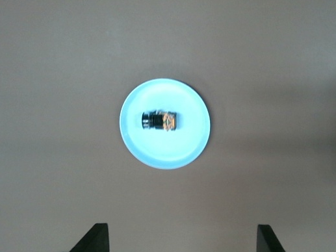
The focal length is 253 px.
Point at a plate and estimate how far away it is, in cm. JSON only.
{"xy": [132, 146], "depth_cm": 53.4}
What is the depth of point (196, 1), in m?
0.462
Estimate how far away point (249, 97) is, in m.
0.503
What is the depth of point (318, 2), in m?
0.450
